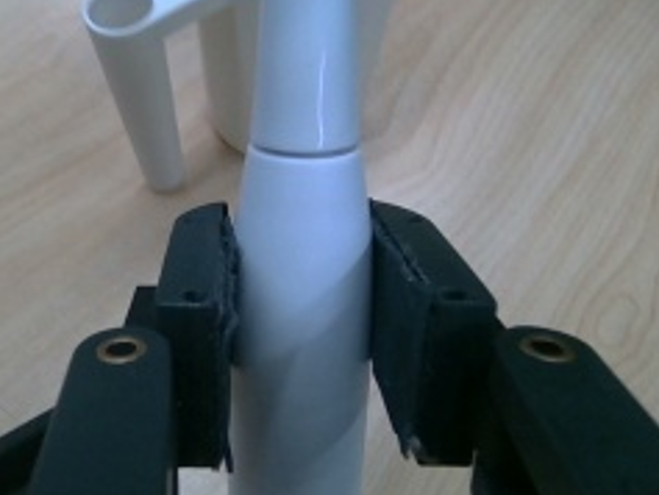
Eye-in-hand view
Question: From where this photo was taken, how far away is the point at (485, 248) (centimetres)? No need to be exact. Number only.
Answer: 26

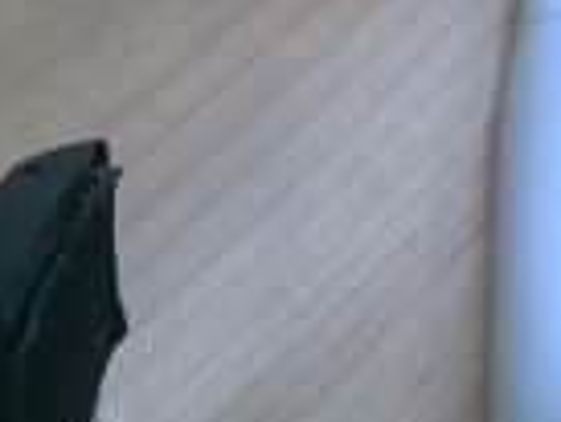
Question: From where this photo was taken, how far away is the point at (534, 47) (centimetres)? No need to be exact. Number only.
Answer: 19

